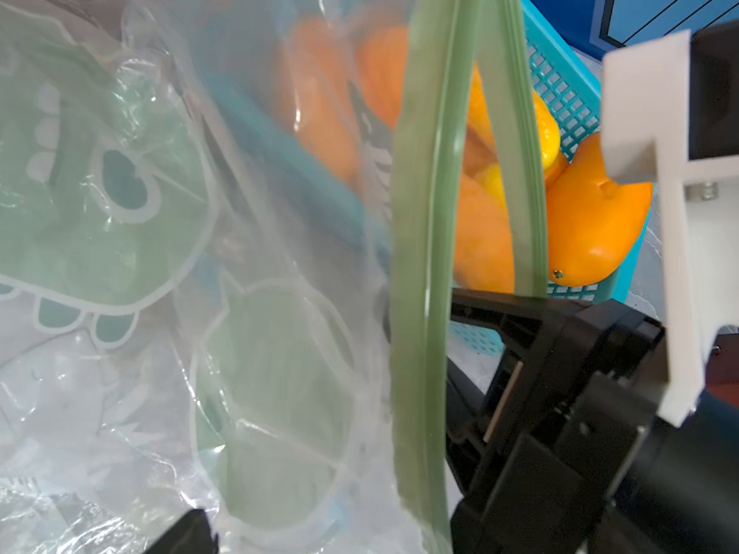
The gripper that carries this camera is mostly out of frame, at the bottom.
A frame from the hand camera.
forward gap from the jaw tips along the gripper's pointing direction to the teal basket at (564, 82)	37.1 centimetres
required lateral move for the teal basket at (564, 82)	right
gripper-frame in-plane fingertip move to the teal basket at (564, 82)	right by 14.9 centimetres; up by 6.5 centimetres
